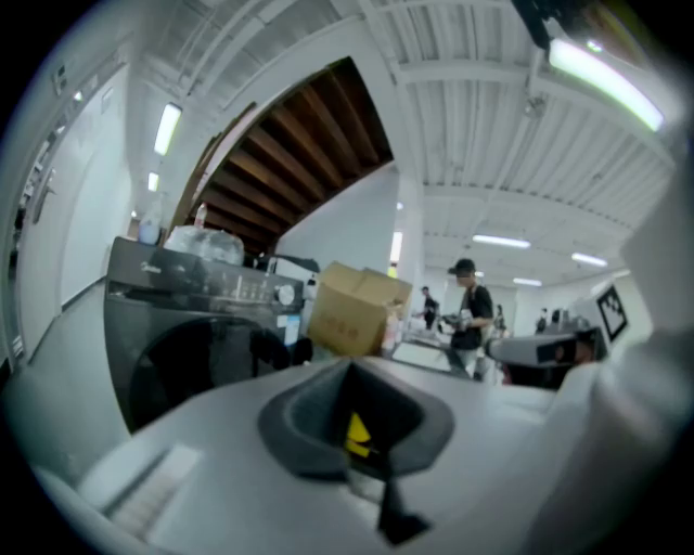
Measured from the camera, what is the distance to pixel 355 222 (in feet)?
6.24

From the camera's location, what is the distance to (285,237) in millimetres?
2349

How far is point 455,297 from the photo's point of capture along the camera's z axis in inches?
231.48

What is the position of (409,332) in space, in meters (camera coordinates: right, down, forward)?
(0.759, 0.678, 1.900)

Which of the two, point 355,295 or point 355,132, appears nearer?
point 355,295

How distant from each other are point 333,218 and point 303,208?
0.42 meters

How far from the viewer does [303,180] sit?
5.241 ft

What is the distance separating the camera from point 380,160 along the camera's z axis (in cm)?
170.2

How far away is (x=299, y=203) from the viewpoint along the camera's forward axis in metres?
1.91

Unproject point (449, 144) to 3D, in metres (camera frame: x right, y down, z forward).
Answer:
(1.130, -1.490, 1.342)

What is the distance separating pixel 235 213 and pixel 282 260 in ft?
2.93

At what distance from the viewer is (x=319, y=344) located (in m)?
1.13

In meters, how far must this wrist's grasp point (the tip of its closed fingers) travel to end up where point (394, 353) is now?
0.86

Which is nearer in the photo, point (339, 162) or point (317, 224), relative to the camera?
point (339, 162)

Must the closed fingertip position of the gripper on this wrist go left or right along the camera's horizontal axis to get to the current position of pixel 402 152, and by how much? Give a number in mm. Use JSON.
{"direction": "right", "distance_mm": 565}

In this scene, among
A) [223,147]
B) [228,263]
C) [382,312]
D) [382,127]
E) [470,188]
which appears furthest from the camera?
[470,188]

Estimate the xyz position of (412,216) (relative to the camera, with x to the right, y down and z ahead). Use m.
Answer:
(1.008, -0.967, 2.367)

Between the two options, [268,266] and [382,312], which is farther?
[268,266]

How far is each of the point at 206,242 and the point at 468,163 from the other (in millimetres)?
2794

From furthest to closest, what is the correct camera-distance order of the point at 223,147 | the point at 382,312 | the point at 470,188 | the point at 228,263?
the point at 470,188, the point at 223,147, the point at 382,312, the point at 228,263

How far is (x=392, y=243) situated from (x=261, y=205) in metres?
1.54

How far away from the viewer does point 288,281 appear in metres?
0.55

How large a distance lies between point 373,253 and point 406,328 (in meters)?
1.04

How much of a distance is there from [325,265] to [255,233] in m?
1.15

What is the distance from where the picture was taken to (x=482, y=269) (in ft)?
14.25

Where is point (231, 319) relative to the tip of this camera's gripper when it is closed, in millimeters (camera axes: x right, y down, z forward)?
(-324, 59, 271)

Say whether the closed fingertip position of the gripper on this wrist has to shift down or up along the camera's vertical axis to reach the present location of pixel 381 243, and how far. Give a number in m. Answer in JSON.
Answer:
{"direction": "up", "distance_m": 0.436}
